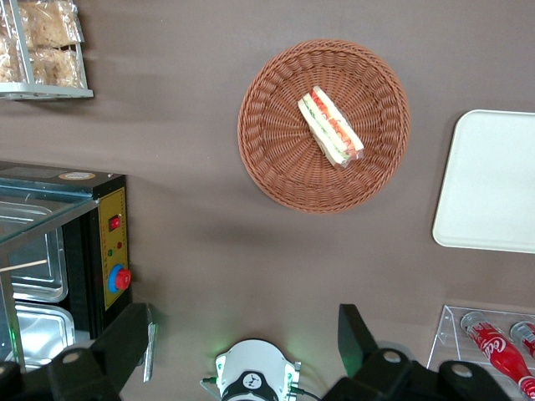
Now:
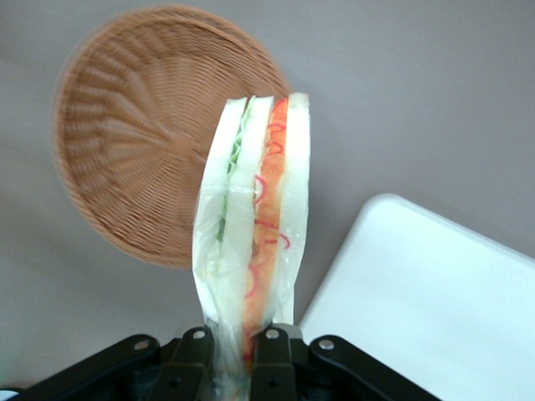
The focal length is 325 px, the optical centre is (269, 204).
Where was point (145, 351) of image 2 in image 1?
on the gripper
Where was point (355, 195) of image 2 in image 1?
[443, 119]
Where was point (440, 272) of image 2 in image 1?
[521, 149]
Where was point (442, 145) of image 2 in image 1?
[495, 62]
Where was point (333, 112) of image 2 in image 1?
[411, 70]
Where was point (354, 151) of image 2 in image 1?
[433, 91]
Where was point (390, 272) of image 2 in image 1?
[485, 163]
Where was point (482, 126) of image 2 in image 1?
[522, 37]
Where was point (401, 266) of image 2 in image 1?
[491, 156]
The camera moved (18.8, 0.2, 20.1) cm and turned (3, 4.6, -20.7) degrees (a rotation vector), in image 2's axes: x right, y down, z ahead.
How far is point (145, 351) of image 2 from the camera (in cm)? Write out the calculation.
Match in image 1: it moves with the camera, so can't triangulate
Estimated depth ≈ 10.6 cm
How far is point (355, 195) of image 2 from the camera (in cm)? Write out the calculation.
Match in image 1: (443, 119)
Lens distortion: small
With the camera's turn undone = (443, 119) rotated by (-3, -4.6, 20.7) degrees = (425, 199)
Parallax in x = 425 − 355 = 70 px
Pixels from centre = 425 − 269 = 156 px
Depth = (focal length × move right − pixels from centre × move ahead) ÷ parallax = (325 × 18.8 − 156 × 20.1) ÷ 70 = (6110 − 3135.6) ÷ 70 = 2974.4 ÷ 70 = 42.5 cm
